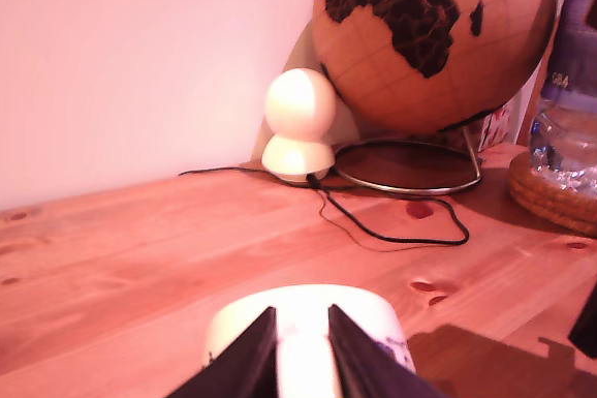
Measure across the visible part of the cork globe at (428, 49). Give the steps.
Physical span ≈ 21.8 cm
Endpoints: (315, 49), (544, 49)
Span in the image = 544 - 315 = 229 px
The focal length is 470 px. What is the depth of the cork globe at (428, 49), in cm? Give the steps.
Distance from the camera = focal length · physical span / span in the image = 470 · 21.8 / 229 = 44.7 cm
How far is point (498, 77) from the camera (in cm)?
43.2
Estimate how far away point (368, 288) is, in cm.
33.1
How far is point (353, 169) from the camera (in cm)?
55.6
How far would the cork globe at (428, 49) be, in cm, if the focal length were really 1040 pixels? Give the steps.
Distance from the camera = focal length · physical span / span in the image = 1040 · 21.8 / 229 = 99.0 cm
